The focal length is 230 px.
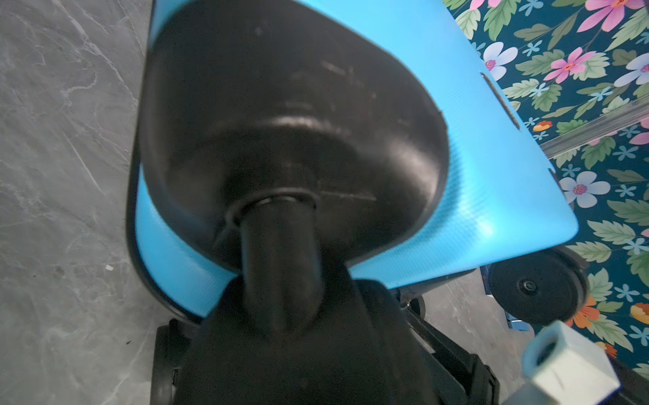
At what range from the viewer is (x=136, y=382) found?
183 mm

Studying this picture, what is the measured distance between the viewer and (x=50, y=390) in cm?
16.0

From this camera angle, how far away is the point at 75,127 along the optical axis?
0.729ft

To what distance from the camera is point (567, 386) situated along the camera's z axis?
12.1 centimetres

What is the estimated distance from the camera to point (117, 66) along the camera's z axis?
264 mm

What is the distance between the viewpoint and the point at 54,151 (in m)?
0.207

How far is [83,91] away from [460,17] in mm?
564

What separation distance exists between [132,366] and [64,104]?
0.241 metres

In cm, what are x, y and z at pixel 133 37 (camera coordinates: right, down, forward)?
(-22.5, -19.8, 28.7)

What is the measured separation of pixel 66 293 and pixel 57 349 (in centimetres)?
3.7

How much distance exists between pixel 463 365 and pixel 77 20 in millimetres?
498

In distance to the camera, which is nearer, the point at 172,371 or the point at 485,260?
the point at 485,260

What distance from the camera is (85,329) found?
179mm

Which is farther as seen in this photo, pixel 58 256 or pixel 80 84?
pixel 80 84

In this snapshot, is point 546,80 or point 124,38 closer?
point 124,38

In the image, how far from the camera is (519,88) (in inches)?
19.93

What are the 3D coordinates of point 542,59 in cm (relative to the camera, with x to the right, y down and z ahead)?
(46.0, -27.1, 45.3)
